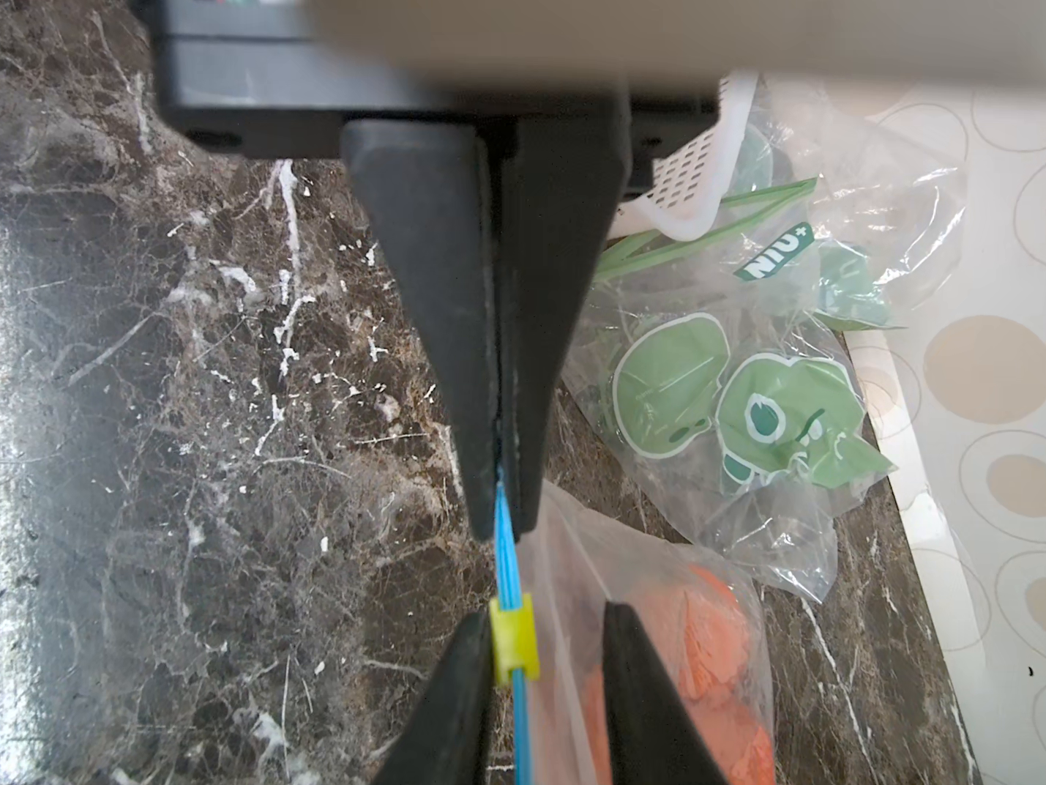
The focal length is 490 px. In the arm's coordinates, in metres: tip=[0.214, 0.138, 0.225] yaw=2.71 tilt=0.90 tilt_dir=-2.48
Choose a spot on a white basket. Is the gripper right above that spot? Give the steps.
White basket: at (692, 194)
Going straight down, the gripper lands at: (355, 557)
Offset right in the picture ≈ 0.178 m
Offset up in the picture ≈ 0.221 m
Picture right, in the arm's axes = (cos(yaw), sin(yaw)) = (cos(2.71), sin(2.71)) = (-0.908, 0.418)
Picture up, in the arm's axes = (-sin(yaw), cos(yaw)) = (-0.418, -0.908)
Move = offset right × picture right + offset up × picture up = 0.178 × (-0.908, 0.418) + 0.221 × (-0.418, -0.908) = (-0.254, -0.126) m
New position = tip + move = (0.214, 0.138) + (-0.254, -0.126) = (-0.040, 0.012) m
Length of the move = √((-0.254)² + (-0.126)²) = 0.284 m
Lined up (within 0.02 m)? 0.284 ≥ 0.02, so no
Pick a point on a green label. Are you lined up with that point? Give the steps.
Green label: at (794, 239)
Going straight down, the gripper lands at: (355, 557)
Offset right in the picture ≈ 0.269 m
Offset up in the picture ≈ 0.207 m
Picture right, in the arm's axes = (cos(yaw), sin(yaw)) = (cos(2.71), sin(2.71)) = (-0.908, 0.418)
Picture up, in the arm's axes = (-sin(yaw), cos(yaw)) = (-0.418, -0.908)
Move = offset right × picture right + offset up × picture up = 0.269 × (-0.908, 0.418) + 0.207 × (-0.418, -0.908) = (-0.331, -0.076) m
New position = tip + move = (0.214, 0.138) + (-0.331, -0.076) = (-0.117, 0.062) m
Length of the move = √((-0.331)² + (-0.076)²) = 0.340 m
Lined up (within 0.02 m)? 0.340 ≥ 0.02, so no
